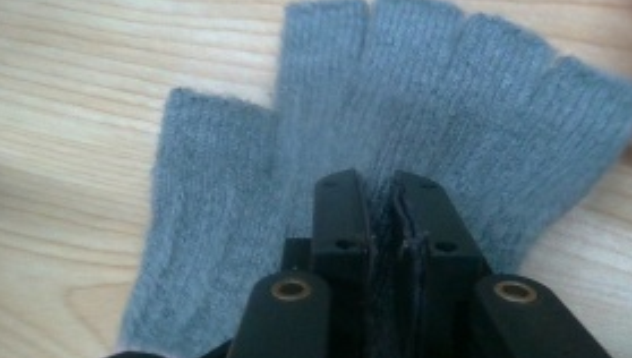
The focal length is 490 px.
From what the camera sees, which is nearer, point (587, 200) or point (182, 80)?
point (587, 200)

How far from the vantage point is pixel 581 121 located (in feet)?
0.322

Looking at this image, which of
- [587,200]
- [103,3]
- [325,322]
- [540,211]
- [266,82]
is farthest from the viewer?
[103,3]

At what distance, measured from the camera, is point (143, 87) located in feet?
0.519

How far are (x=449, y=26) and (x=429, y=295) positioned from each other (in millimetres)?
66

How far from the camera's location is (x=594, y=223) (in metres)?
0.119

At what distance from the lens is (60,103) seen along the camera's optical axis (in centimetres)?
16.1

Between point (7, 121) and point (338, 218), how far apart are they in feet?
0.432

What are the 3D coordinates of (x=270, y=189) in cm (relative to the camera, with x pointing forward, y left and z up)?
(10.3, 0.9, -0.2)

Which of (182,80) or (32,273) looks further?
(182,80)

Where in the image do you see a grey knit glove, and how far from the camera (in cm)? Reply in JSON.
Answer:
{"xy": [413, 114], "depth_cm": 10.5}

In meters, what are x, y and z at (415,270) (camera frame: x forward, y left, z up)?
(0.077, -0.016, -0.015)

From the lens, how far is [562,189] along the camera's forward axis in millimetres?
98

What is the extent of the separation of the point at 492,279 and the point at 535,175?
0.118 ft

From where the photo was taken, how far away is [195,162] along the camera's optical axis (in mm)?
106

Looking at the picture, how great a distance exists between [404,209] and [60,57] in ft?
0.454

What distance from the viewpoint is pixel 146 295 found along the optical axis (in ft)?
0.327

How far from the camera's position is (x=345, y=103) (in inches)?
4.38
